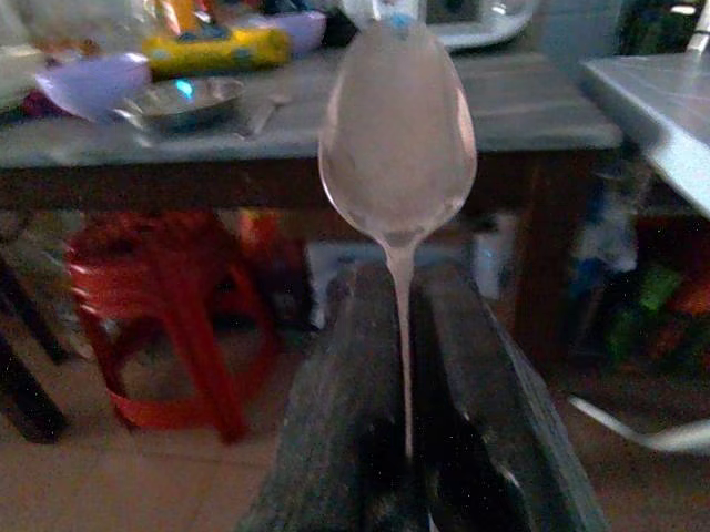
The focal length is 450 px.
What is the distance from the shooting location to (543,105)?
513mm

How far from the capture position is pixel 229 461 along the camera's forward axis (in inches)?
38.89

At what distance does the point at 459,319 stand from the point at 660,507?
103.4 centimetres

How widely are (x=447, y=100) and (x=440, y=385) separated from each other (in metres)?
0.086

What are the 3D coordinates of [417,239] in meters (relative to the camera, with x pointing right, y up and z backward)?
(0.015, 0.005, -0.113)

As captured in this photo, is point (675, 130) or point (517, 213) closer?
point (675, 130)

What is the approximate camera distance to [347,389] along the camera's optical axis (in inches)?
2.37

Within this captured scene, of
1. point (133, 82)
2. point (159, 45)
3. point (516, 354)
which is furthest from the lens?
point (159, 45)

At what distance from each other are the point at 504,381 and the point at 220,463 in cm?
106.7

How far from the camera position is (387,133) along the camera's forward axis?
0.389ft

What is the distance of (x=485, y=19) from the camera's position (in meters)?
0.752

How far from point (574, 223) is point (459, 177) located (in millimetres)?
431

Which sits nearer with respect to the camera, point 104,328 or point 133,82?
point 133,82

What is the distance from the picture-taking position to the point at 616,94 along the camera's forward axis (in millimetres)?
531

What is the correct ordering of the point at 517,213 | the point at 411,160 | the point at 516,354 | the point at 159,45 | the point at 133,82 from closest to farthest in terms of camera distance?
the point at 516,354 < the point at 411,160 < the point at 517,213 < the point at 133,82 < the point at 159,45

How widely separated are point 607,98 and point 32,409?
4.123 ft

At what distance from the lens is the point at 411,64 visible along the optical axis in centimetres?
12.4

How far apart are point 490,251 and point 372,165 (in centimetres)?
83.9

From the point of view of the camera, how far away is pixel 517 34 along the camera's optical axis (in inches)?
29.51

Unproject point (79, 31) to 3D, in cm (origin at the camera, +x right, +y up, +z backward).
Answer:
(-67.6, 55.5, -110.2)

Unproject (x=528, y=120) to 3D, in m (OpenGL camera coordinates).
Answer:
(0.181, 0.146, -0.475)

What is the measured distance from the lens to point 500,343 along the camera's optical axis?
68 millimetres
